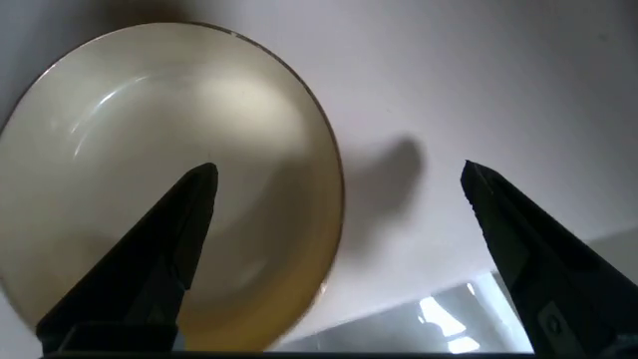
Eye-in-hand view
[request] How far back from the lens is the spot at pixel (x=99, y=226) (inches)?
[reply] It's about 6.9 in away.
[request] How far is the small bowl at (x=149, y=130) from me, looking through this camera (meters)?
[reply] 0.177 m, roughly.
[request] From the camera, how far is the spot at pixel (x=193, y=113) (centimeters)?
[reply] 17.8 cm.
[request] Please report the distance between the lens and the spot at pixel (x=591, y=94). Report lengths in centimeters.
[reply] Approximately 17.7 cm.
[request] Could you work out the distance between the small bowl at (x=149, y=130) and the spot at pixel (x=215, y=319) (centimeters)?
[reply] It comes to 10.7 cm.
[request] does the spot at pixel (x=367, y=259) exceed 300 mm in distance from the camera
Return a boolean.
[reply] False
